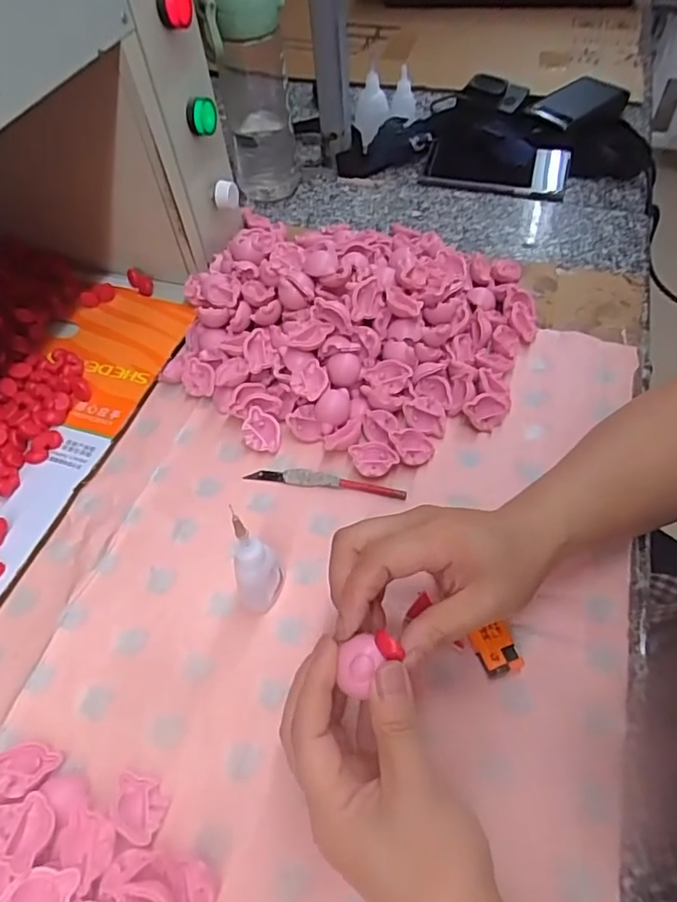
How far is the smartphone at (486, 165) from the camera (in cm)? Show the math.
Edges: (429, 149), (569, 168)
Physical size parallel to the image plane ≈ 16.4 cm
Apparent size = sqrt((569 - 429)^2 + (168 - 149)^2) = 141 px
Focal length ≈ 570 px
Distance from the camera = focal length * physical size / apparent size = 570 * 16.4 / 141 = 66.3 cm
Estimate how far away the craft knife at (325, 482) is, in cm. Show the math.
Edges: (250, 473), (406, 494)
Physical size parallel to the image plane ≈ 11.8 cm
Apparent size = sqrt((406 - 250)^2 + (494 - 473)^2) = 157 px
Distance from the camera = focal length * physical size / apparent size = 570 * 11.8 / 157 = 42.8 cm
